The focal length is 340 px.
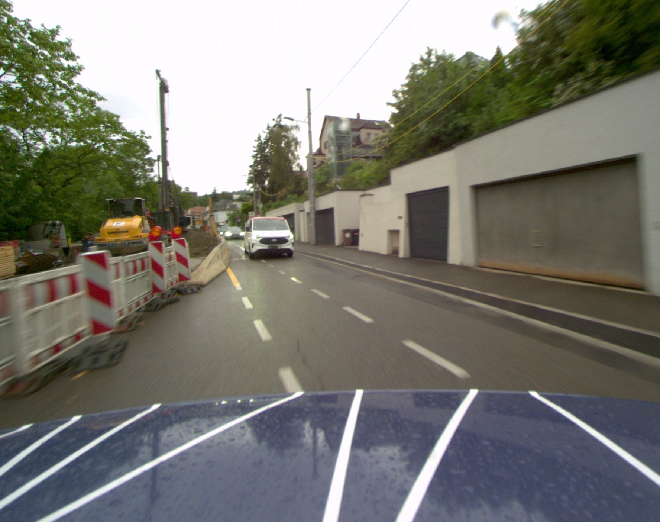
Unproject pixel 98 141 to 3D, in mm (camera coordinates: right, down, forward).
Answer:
(-14240, -7483, 21705)

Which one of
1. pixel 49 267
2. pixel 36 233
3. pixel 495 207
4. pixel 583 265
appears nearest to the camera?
pixel 583 265

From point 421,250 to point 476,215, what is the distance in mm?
3182

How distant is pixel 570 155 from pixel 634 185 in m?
1.18

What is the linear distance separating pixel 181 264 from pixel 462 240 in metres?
7.33

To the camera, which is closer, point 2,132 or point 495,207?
point 495,207

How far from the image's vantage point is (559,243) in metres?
6.56

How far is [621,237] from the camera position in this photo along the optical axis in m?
5.39

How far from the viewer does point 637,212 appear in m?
5.10

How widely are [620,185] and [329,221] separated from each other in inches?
670

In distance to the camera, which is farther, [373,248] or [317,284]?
[373,248]

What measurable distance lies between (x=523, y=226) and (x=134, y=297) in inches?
320

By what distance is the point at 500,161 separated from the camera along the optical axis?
756 cm

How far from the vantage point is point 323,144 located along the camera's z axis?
5472 centimetres

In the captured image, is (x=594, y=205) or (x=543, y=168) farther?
(x=543, y=168)

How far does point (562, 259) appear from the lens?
652cm

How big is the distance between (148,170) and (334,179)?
30.1 m

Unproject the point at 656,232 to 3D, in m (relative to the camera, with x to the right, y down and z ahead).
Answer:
(5.06, -0.42, 4.76)

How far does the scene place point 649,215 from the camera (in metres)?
4.82

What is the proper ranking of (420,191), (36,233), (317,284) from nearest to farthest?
(317,284)
(420,191)
(36,233)

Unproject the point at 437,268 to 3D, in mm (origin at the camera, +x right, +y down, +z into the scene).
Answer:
(3400, 207, 10351)

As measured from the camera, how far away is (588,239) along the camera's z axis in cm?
593

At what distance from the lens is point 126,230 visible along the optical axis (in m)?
15.9
